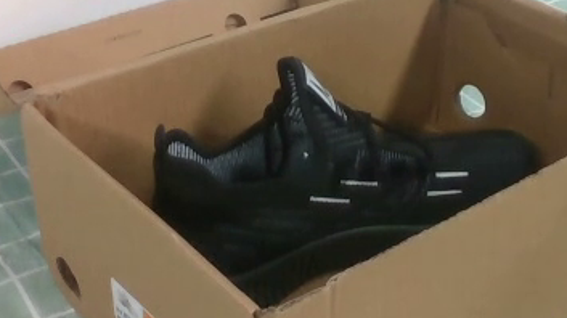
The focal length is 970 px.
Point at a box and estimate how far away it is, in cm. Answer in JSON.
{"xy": [448, 286], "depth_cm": 44.7}
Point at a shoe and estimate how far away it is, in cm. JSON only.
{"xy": [320, 180], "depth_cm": 53.6}
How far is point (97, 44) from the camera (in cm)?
75.3
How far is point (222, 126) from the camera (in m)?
0.603
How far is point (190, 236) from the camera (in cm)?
52.0
